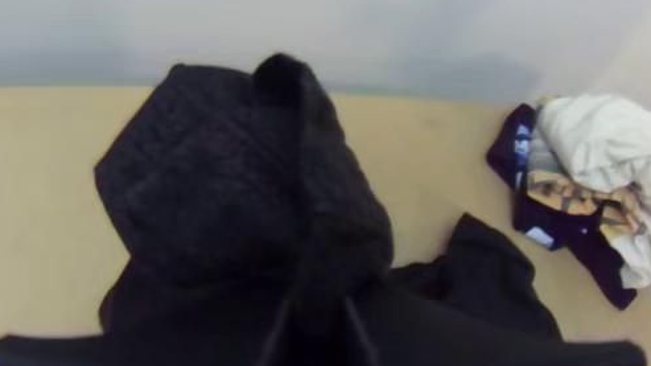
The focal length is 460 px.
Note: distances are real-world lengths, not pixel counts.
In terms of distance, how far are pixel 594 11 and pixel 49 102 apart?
2.674ft

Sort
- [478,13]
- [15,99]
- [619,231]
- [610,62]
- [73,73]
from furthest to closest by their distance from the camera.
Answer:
[610,62]
[478,13]
[619,231]
[73,73]
[15,99]

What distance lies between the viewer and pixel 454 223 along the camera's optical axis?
18.61 inches

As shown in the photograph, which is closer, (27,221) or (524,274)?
(27,221)

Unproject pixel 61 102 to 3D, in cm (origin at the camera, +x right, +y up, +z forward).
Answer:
(-24.4, 7.2, 36.6)

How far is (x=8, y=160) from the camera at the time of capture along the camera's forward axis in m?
0.312

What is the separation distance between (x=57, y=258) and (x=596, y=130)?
0.532 m

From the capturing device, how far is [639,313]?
20.36 inches

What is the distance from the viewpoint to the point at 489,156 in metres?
0.556

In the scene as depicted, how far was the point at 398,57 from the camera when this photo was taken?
0.579m

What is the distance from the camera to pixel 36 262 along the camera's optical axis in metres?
0.281

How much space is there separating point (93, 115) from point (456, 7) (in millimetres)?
445

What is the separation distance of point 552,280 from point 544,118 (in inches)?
7.78

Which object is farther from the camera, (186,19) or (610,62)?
(610,62)

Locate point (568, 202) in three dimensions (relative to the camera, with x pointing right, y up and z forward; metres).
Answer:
(0.285, -0.026, 0.482)

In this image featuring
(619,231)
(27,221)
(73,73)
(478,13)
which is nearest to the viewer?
(27,221)

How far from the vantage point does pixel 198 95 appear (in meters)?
0.098

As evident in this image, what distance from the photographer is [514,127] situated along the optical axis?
1.873 feet

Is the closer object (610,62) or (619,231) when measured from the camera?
(619,231)

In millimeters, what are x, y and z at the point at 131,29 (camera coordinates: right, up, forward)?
(-186, 146, 392)

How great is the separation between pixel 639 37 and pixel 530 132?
1.821 feet

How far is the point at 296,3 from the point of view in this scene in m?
0.446

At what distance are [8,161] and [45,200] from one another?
0.052 meters
